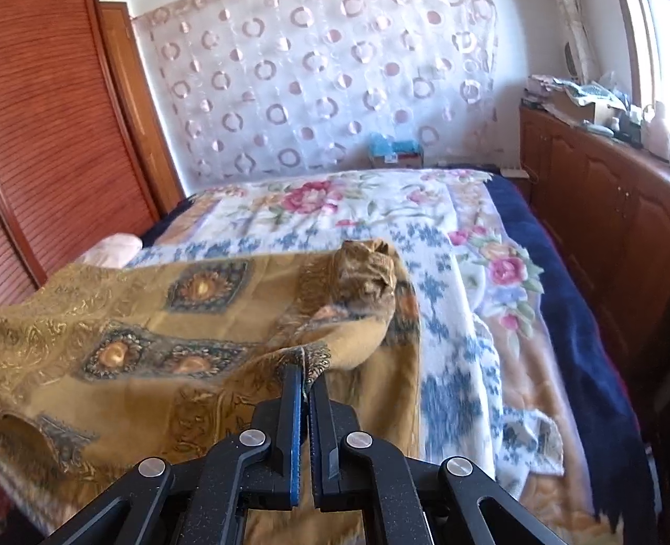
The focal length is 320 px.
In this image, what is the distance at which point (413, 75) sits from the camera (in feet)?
5.445

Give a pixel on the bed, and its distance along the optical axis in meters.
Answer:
(468,269), 0.768 meters

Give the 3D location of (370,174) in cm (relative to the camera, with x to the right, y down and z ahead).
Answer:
(15.9, -43.1, 137.1)

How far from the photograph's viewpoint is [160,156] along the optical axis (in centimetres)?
200.3

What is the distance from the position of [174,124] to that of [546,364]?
2492mm

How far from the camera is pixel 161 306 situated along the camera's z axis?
1.159 feet

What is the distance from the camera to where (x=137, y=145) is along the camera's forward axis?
119.2 cm

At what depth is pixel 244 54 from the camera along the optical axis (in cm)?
167.4

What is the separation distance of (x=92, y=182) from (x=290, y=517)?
1.323 meters

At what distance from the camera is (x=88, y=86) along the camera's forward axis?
0.861 m

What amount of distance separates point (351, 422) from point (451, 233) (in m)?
0.910

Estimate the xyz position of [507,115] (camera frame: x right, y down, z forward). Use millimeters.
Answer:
(1112, -1001, 1670)

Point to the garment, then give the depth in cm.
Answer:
[163,321], 32.6 cm

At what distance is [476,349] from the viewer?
24.5cm

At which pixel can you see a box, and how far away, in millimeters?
[394,150], 1824 millimeters

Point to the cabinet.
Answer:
[625,216]

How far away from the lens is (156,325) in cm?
32.1

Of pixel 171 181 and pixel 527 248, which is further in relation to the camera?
pixel 171 181

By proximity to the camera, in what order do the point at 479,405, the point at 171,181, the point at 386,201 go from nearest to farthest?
the point at 479,405 → the point at 386,201 → the point at 171,181

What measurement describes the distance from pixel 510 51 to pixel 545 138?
2.017 ft

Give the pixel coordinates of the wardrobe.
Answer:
[22, 116]

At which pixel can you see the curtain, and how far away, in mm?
(321, 80), 1758 mm

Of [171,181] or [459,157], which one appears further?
[171,181]
